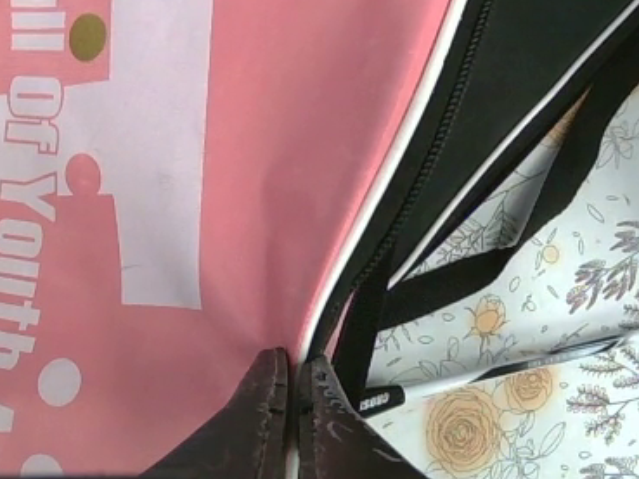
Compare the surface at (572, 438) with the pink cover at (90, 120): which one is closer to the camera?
The pink cover at (90, 120) is in front.
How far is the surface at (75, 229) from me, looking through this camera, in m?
The camera is 0.180 metres from the surface at (75, 229).
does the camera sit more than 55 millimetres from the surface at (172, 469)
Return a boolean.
true
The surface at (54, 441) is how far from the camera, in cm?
Its depth is about 17.9 centimetres.
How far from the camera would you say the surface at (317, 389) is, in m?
The depth is 0.116 metres.
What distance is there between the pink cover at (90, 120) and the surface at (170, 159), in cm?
The distance is about 2.7 centimetres.
